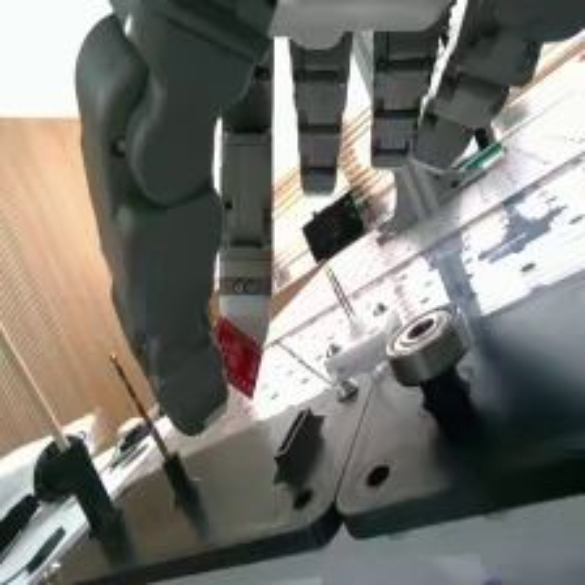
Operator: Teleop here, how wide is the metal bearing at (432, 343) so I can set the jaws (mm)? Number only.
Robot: 22
